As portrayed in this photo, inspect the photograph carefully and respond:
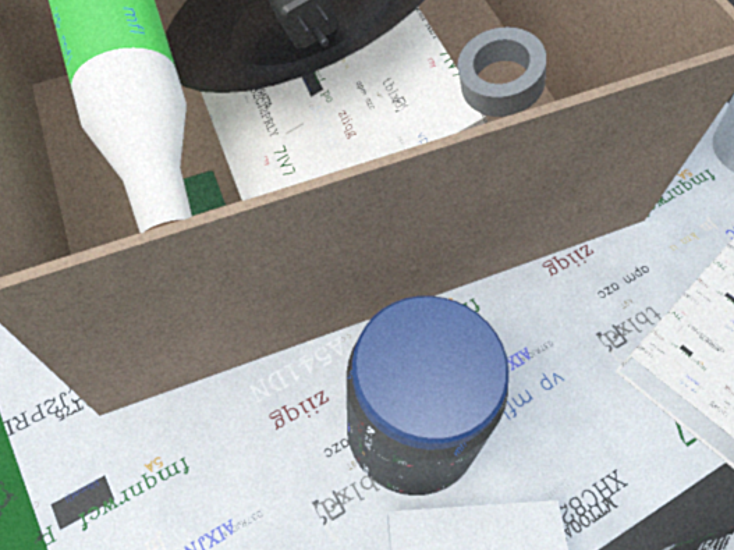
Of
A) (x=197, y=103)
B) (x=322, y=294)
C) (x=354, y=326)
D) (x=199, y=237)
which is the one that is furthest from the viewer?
(x=197, y=103)

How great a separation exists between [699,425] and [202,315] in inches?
11.97

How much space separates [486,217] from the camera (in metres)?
0.411

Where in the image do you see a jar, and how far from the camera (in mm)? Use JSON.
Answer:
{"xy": [424, 393], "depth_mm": 330}

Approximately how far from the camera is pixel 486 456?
1.417 feet

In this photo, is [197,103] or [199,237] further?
[197,103]

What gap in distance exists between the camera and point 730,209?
0.521 meters

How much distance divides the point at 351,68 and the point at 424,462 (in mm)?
256

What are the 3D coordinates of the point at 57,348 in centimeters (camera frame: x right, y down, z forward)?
(-15.6, 3.7, 34.8)

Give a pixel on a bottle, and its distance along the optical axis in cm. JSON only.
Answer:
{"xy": [119, 66], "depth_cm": 37.4}

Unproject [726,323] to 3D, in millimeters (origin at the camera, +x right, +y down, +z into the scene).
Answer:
(224, 30, 445)

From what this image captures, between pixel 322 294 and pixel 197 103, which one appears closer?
pixel 322 294

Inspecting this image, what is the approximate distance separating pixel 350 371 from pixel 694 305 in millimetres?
239

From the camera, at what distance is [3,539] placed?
1.263m

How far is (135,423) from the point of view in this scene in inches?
17.15

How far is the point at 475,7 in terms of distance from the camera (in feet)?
2.009

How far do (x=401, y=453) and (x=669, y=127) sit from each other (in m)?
0.239

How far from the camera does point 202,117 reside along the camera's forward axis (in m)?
0.549

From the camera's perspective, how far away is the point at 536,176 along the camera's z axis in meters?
0.391
